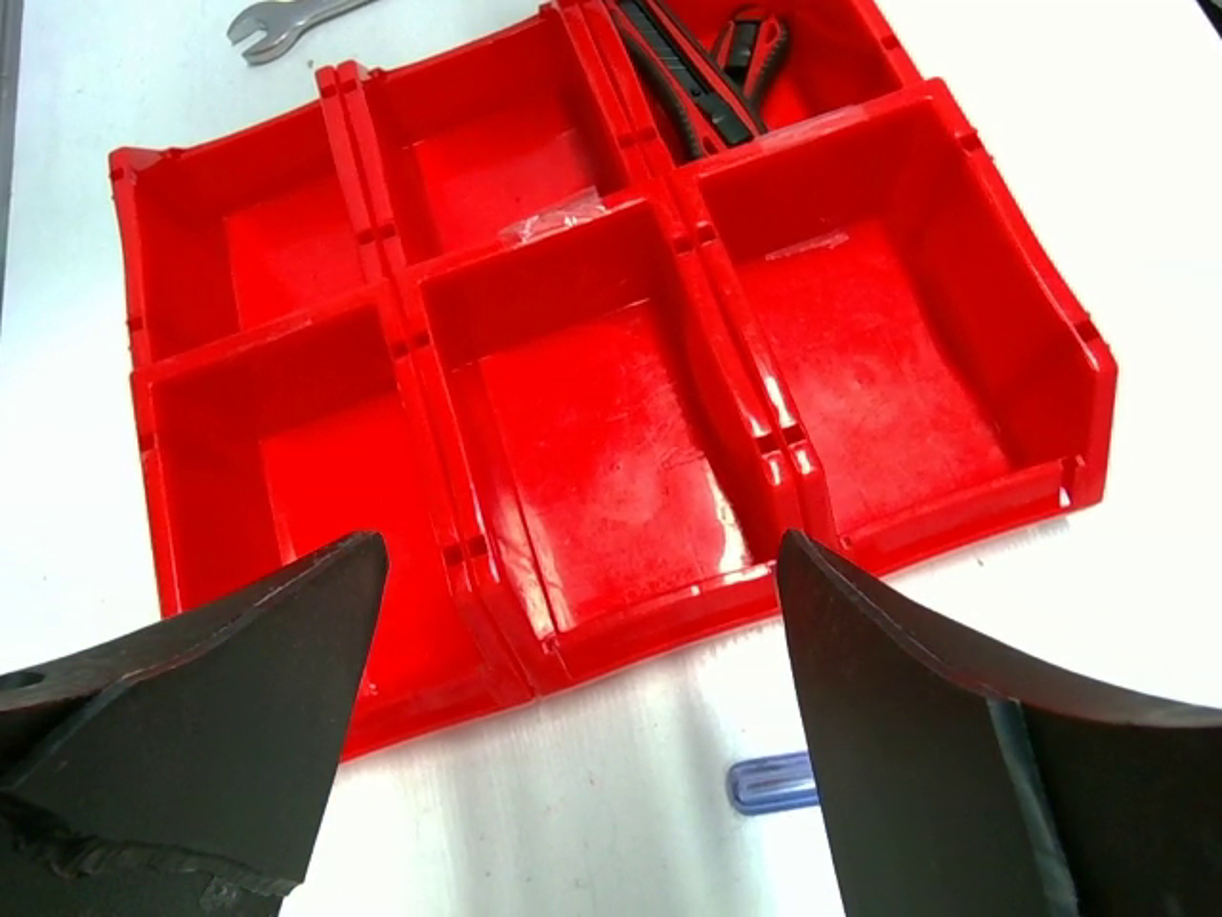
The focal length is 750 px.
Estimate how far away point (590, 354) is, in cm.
37.2
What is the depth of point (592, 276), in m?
0.34
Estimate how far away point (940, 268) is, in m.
0.34
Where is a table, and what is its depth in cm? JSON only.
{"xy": [1070, 117], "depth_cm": 38.2}
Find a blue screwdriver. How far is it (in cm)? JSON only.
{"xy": [770, 784], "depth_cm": 29.6}
